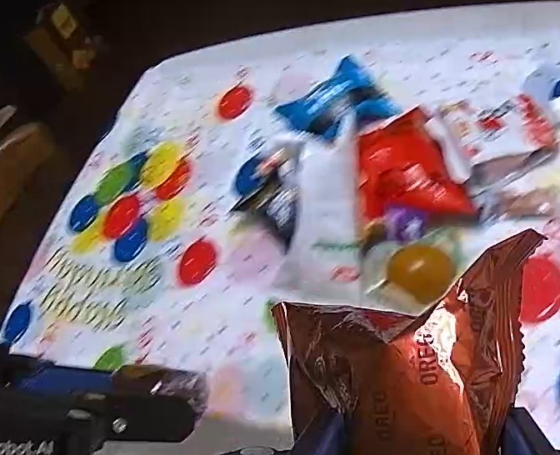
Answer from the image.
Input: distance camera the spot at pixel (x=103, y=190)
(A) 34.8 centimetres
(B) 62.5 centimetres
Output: B
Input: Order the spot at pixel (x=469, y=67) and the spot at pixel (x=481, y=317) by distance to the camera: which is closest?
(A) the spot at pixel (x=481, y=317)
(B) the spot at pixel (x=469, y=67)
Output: A
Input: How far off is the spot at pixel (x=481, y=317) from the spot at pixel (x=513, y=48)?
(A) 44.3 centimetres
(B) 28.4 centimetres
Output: A
